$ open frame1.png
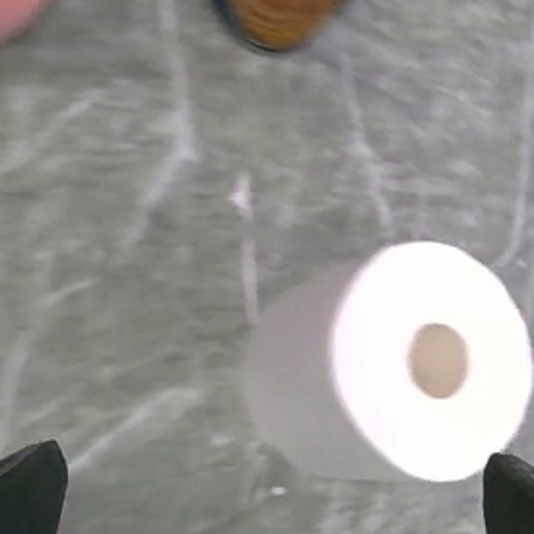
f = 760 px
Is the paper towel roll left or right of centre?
right
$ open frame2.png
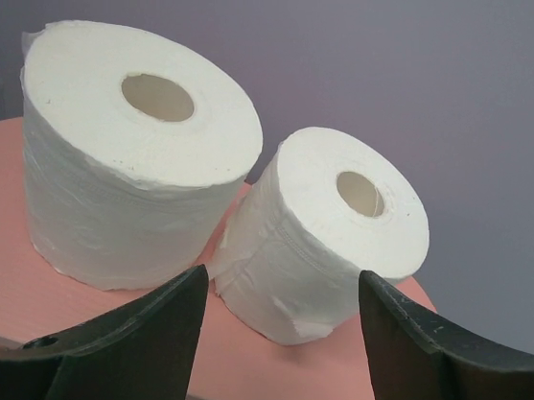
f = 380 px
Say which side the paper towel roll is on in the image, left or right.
left
